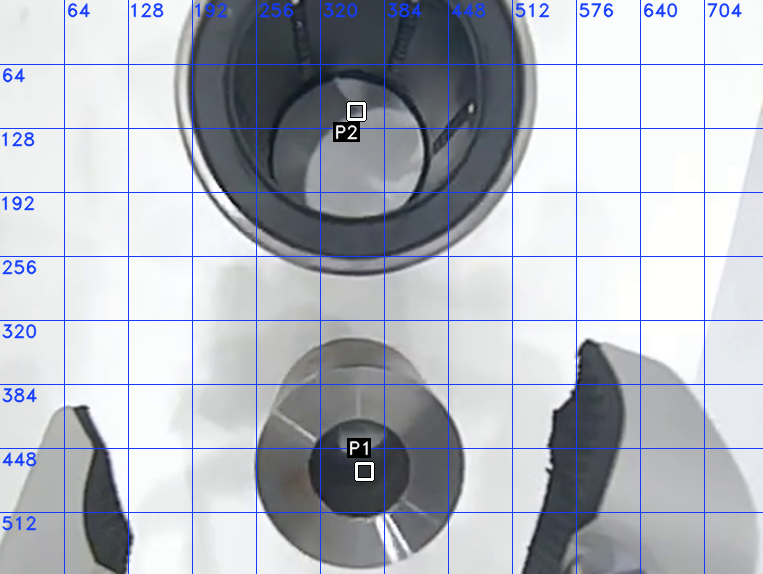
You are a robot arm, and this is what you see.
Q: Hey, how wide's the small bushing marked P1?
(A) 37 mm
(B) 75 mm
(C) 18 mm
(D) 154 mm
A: (A)
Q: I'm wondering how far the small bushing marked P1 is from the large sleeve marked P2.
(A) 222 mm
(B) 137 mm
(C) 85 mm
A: (C)
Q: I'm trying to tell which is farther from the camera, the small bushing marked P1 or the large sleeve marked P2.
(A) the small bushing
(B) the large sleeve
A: (B)
